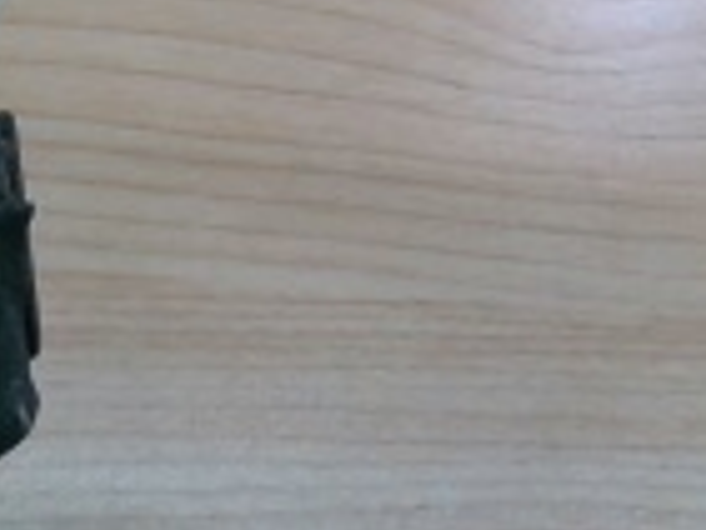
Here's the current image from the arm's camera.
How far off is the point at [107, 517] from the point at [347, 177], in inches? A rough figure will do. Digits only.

2

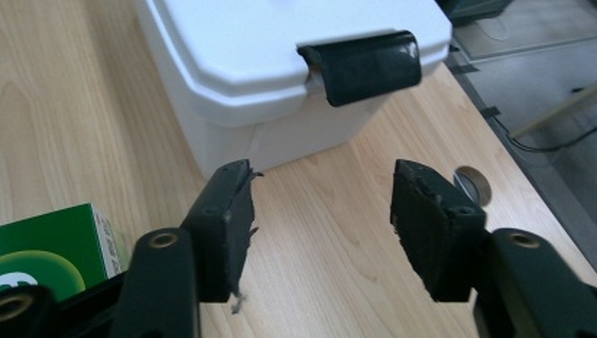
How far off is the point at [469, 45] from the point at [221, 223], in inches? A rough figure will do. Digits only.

73

